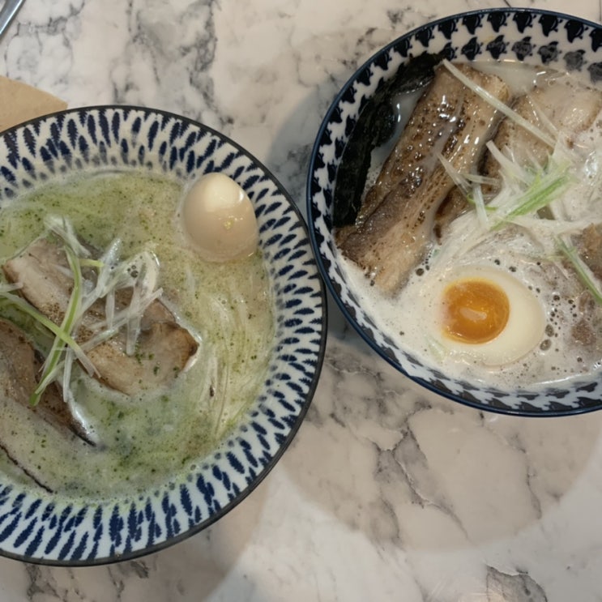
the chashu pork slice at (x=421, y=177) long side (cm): 11.9
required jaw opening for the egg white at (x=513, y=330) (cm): 4.8
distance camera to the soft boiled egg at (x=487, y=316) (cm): 44.5
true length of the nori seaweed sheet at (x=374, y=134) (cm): 9.6
